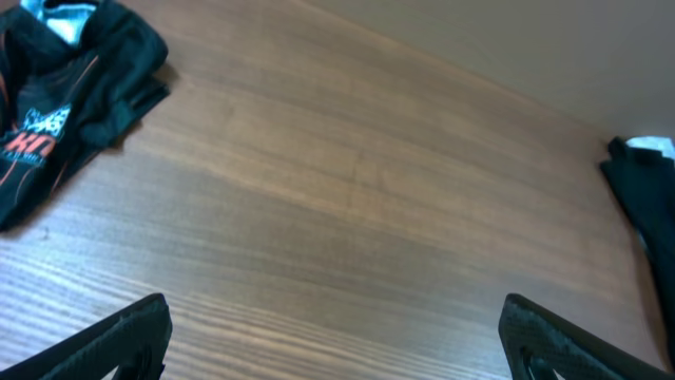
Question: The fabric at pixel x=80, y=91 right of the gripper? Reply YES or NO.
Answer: NO

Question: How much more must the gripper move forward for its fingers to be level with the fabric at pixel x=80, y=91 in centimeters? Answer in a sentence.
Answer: Counting only the direction the gripper points, the fabric at pixel x=80, y=91 is ahead of the jaw tips by 25.0cm.

